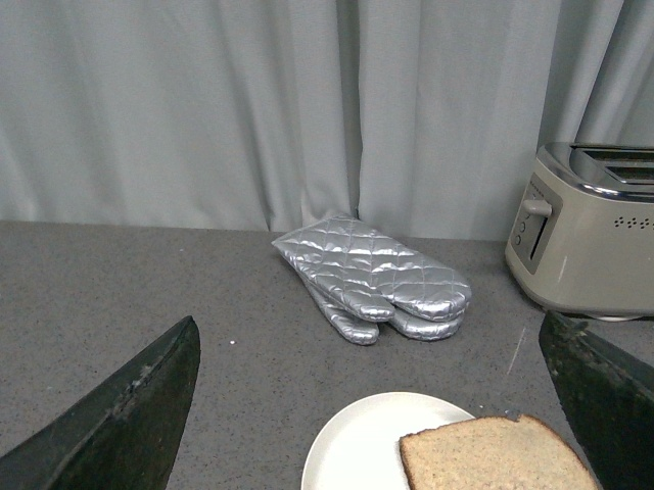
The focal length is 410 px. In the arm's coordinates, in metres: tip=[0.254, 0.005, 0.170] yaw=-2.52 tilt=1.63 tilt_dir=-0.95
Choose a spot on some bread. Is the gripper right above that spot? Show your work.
Bread: at (501, 453)
Going straight down, the gripper lands: below the picture
Offset right in the picture ≈ 0.154 m
Offset up in the picture ≈ 0.159 m
Picture right, in the arm's axes = (cos(yaw), sin(yaw)) = (cos(-2.52), sin(-2.52)) = (-0.813, -0.582)
Picture up, in the arm's axes = (-sin(yaw), cos(yaw)) = (0.582, -0.813)
Move = offset right × picture right + offset up × picture up = 0.154 × (-0.813, -0.582) + 0.159 × (0.582, -0.813) = (-0.033, -0.219) m
New position = tip + move = (0.254, 0.005) + (-0.033, -0.219) = (0.221, -0.214) m
Distance to move = √((-0.033)² + (-0.219)²) = 0.221 m
Lined up (within 0.02 m)? 0.221 ≥ 0.02, so no
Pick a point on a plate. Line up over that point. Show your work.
Plate: at (355, 451)
Going straight down, the gripper lands: below the picture
Offset right in the picture ≈ 0.025 m
Offset up in the picture ≈ 0.168 m
Picture right, in the arm's axes = (cos(yaw), sin(yaw)) = (cos(-2.52), sin(-2.52)) = (-0.813, -0.582)
Picture up, in the arm's axes = (-sin(yaw), cos(yaw)) = (0.582, -0.813)
Move = offset right × picture right + offset up × picture up = 0.025 × (-0.813, -0.582) + 0.168 × (0.582, -0.813) = (0.077, -0.151) m
New position = tip + move = (0.254, 0.005) + (0.077, -0.151) = (0.331, -0.146) m
Distance to move = √(0.077² + (-0.151)²) = 0.169 m
Lined up before the move (within 0.02 m)? 0.169 ≥ 0.02, so no
